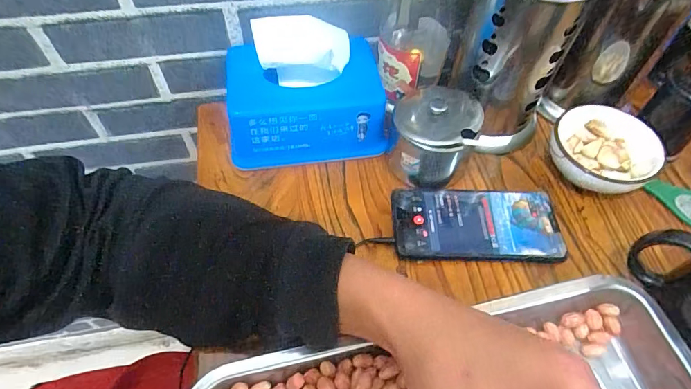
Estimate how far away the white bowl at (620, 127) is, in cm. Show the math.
Edge pixels: (548, 149), (664, 149)
Real size across the line of sight: about 11.9 cm
Size in pixels = 664 - 548 = 116 px
Focal length: about 410 px
Depth = focal length * real size / size in pixels = 410 * 11.9 / 116 = 42.1 cm
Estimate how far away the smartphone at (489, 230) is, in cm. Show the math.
Edge pixels: (392, 224), (559, 228)
Real size across the line of sight: about 15.5 cm
Size in pixels = sqrt((559 - 392)^2 + (228 - 224)^2) = 167 px
Depth = focal length * real size / size in pixels = 410 * 15.5 / 167 = 38.1 cm
